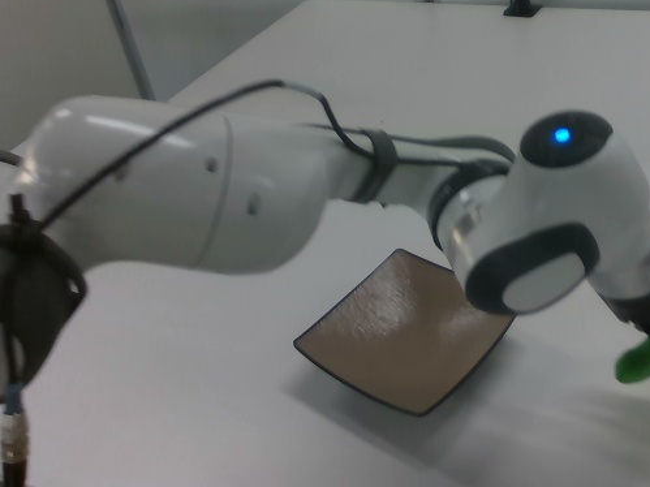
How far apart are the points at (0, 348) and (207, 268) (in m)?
0.131
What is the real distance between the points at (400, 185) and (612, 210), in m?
0.182
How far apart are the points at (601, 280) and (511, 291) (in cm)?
10.7
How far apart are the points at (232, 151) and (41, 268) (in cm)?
12.9
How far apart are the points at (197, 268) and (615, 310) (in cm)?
40.4
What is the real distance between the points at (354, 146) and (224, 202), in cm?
16.5
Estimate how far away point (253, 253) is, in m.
0.515
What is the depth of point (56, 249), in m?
0.450
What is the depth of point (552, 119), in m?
0.623
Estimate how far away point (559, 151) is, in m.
0.594
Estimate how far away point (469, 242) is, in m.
0.629
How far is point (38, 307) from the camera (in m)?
0.438
